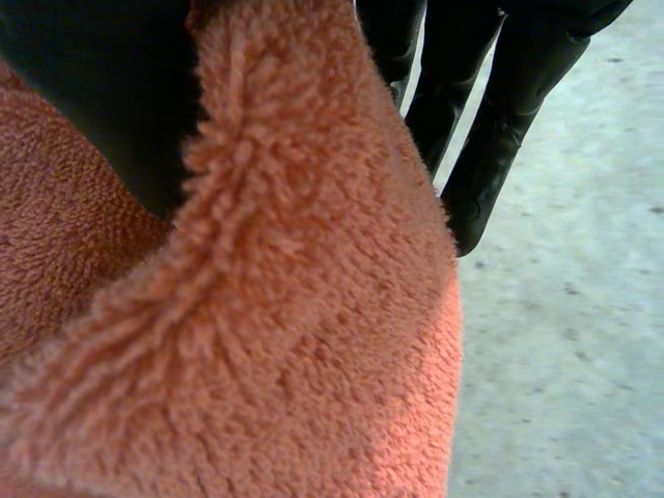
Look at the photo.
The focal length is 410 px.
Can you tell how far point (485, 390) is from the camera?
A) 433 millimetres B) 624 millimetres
A) 433 millimetres
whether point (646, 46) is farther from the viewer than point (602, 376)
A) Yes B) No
A) Yes
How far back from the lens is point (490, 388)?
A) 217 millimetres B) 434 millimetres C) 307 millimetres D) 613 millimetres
B) 434 millimetres
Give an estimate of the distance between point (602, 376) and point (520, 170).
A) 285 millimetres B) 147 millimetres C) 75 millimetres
A) 285 millimetres
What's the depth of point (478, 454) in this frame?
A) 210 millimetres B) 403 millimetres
B) 403 millimetres
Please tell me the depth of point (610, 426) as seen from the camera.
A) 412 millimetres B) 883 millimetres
A) 412 millimetres
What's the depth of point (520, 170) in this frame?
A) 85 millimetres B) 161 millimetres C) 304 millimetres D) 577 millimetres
D) 577 millimetres
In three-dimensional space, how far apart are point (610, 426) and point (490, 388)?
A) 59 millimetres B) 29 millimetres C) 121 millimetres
C) 121 millimetres
